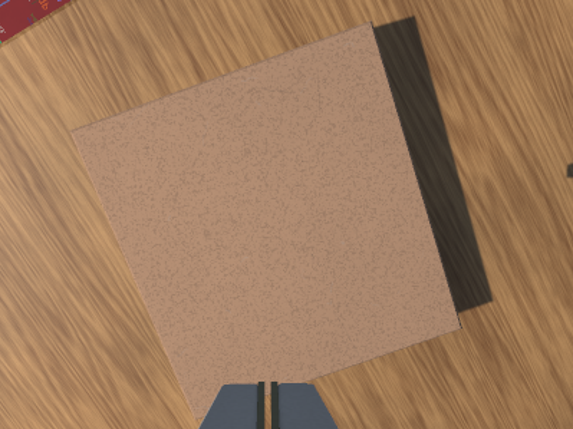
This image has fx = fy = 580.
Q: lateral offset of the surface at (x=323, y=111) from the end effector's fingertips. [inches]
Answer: right 0.8 inches
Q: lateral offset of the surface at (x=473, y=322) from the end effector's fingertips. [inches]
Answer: right 3.6 inches
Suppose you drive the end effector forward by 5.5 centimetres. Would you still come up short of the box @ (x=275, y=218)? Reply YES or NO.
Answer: YES
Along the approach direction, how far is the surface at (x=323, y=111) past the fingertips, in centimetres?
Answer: approximately 11.8 centimetres
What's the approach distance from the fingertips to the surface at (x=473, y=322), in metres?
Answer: approximately 0.144 metres
